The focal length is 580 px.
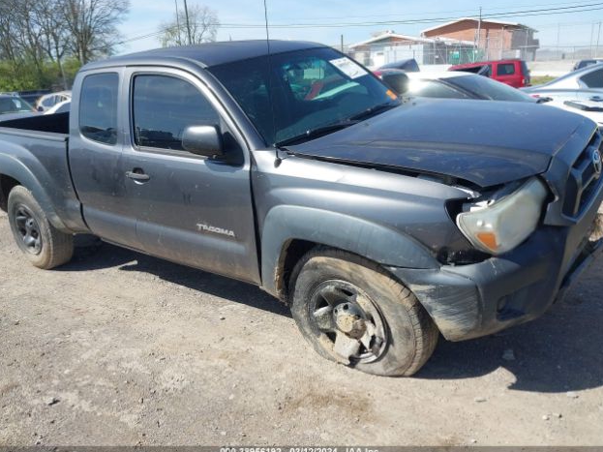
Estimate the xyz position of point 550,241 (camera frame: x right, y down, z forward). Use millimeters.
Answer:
(1201, 75, 2790)

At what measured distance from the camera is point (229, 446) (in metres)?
2.90

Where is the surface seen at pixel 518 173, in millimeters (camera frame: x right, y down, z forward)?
(1019, -246, 2717)

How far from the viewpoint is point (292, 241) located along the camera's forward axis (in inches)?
133

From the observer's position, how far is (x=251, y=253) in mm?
3587

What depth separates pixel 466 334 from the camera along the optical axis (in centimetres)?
285

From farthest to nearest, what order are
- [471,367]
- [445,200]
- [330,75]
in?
1. [330,75]
2. [471,367]
3. [445,200]

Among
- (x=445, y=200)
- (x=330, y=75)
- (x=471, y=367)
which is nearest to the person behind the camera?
(x=445, y=200)

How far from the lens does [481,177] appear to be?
2663 millimetres

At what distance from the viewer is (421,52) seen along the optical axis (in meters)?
40.9

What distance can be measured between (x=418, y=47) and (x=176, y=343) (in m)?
40.4

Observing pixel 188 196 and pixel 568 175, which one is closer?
pixel 568 175

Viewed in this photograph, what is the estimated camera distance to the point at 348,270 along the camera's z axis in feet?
10.2

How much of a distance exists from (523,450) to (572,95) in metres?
6.58

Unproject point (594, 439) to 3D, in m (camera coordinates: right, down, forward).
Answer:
(1.36, 0.99, 2.68)

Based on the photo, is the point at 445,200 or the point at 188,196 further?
the point at 188,196

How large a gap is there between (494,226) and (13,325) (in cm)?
371

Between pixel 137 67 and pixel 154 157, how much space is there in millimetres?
708

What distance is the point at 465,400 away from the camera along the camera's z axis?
121 inches

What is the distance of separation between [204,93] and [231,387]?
1.82 metres

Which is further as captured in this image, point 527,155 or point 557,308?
point 557,308

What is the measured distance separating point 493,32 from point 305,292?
188 feet

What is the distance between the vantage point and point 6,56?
5043 centimetres
